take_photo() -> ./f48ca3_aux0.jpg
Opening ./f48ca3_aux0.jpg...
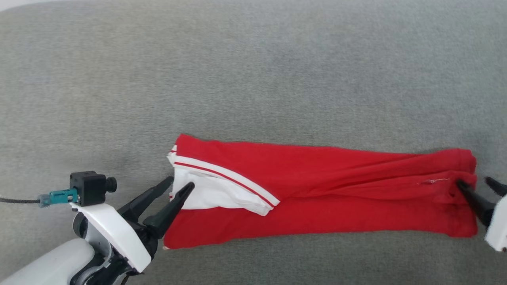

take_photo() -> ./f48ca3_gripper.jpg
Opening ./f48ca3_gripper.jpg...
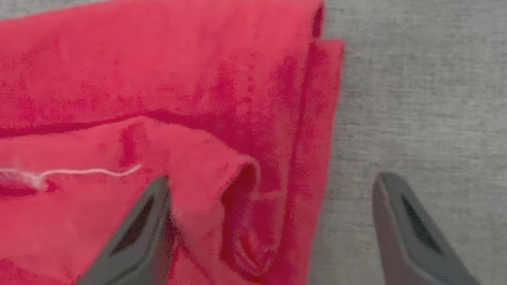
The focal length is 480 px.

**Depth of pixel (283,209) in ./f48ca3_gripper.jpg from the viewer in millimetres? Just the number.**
118

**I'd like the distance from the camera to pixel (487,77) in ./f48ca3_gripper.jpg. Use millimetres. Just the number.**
124

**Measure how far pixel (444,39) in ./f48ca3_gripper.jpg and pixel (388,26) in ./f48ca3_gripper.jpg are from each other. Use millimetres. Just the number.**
15

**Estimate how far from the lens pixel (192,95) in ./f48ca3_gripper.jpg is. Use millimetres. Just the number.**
120

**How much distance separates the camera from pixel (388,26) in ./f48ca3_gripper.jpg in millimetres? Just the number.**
128

